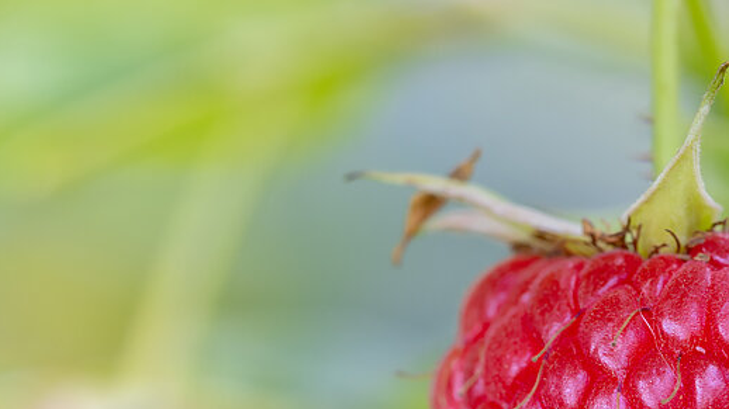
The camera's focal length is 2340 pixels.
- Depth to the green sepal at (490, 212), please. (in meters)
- 0.085m
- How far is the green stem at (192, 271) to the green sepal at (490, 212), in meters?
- 0.045m
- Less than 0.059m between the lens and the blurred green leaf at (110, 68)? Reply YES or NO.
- NO
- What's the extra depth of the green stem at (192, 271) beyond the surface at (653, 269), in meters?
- 0.044m
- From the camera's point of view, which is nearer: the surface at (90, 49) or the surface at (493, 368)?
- the surface at (493, 368)
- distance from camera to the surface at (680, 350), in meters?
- 0.082m
